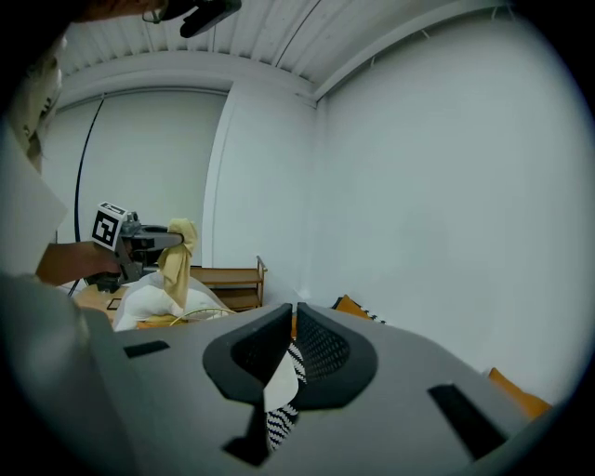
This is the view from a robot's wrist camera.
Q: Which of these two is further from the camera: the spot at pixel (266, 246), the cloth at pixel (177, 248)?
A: the spot at pixel (266, 246)
